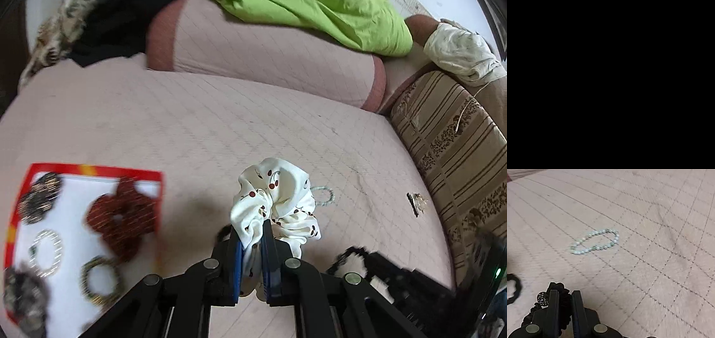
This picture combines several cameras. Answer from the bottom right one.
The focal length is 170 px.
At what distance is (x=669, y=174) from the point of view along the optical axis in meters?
0.34

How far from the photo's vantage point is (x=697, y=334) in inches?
6.14

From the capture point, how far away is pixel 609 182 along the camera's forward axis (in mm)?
345

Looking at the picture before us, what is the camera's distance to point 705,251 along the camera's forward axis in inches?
8.50

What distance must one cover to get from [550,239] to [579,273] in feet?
0.30

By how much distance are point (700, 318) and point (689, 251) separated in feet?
0.30

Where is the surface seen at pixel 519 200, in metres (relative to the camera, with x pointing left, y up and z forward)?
(0.223, 0.136, 0.367)

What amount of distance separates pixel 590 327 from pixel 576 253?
0.18 meters

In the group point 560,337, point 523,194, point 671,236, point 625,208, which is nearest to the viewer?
point 560,337

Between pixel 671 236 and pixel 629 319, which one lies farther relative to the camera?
pixel 671 236

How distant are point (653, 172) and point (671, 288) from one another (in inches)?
10.54

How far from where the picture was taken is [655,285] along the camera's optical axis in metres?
0.20

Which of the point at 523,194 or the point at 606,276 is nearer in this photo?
the point at 606,276

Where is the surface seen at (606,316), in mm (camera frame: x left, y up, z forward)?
(2, -72, 187)

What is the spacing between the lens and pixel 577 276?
0.22 meters

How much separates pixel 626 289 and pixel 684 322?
0.08 meters

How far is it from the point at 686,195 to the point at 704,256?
0.14 metres

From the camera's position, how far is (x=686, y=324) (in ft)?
0.55

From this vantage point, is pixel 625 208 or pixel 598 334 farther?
pixel 625 208

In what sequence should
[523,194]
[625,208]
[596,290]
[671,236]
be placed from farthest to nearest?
[523,194] > [625,208] > [671,236] > [596,290]

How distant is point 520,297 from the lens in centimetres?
21.1

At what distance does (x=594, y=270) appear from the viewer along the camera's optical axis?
22.6 cm

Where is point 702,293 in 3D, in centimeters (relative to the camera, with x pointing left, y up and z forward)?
(-11.6, -4.7, 18.3)
